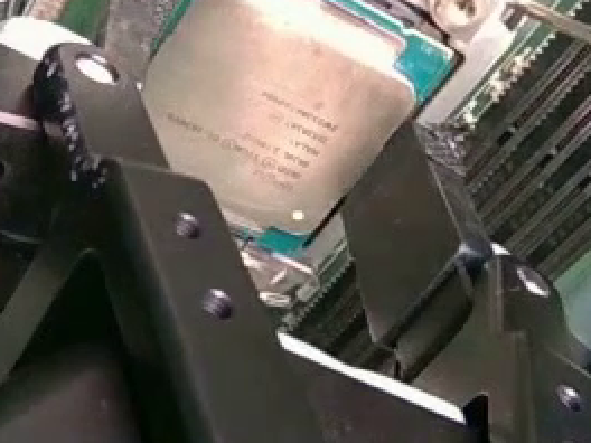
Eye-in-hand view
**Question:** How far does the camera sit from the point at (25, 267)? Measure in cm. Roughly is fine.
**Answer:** approx. 11 cm

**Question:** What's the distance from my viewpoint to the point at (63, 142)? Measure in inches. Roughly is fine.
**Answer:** approx. 4 in

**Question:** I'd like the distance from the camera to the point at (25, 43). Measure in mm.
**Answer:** approx. 116 mm

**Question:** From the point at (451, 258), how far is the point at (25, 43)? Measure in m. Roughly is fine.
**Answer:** approx. 0.07 m

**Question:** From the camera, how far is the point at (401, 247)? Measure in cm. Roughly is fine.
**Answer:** approx. 14 cm

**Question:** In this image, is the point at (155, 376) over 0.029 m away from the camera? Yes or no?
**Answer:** yes

